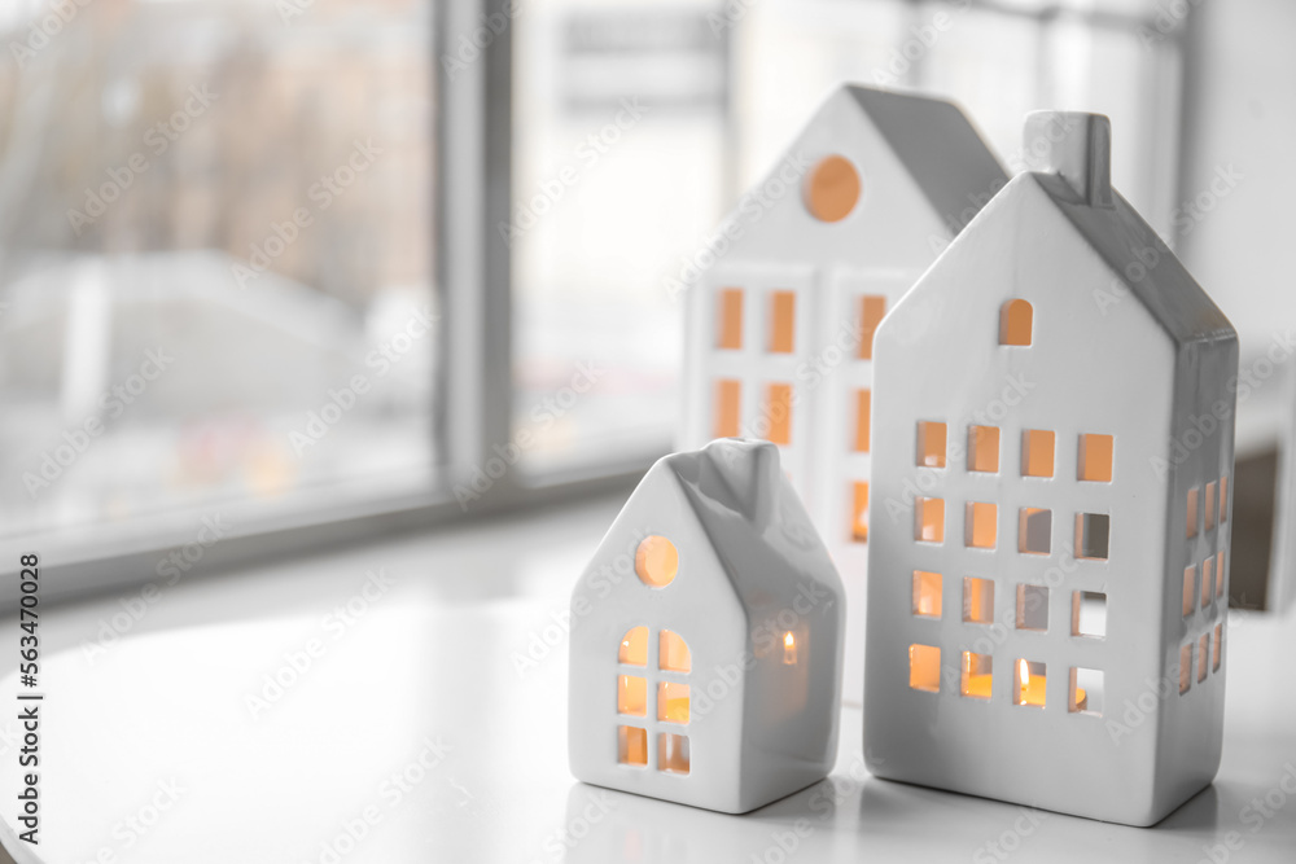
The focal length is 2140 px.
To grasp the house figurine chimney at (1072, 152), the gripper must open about 2.2 centimetres.
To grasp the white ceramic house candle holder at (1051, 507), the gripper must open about 9.8 centimetres.
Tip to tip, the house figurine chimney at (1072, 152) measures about 3.4 centimetres.
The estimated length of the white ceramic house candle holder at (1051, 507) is 19.2 centimetres.
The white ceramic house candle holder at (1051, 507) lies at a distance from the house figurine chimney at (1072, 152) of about 9.9 centimetres.
